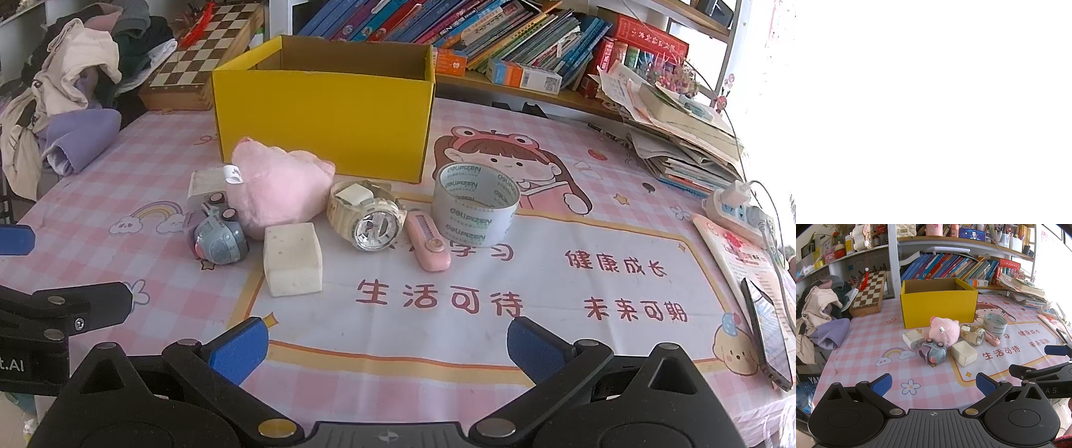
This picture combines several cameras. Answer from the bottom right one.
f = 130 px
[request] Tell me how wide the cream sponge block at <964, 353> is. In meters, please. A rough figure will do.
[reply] About 0.06 meters.
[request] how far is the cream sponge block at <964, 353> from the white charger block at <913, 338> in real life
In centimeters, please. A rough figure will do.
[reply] About 13 centimeters.
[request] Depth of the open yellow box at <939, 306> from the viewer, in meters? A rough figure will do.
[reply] About 0.37 meters.
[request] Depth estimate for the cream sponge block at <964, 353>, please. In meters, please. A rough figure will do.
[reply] About 0.28 meters.
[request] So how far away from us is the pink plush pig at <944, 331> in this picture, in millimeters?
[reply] About 272 millimeters.
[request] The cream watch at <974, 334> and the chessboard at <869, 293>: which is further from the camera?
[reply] The chessboard.
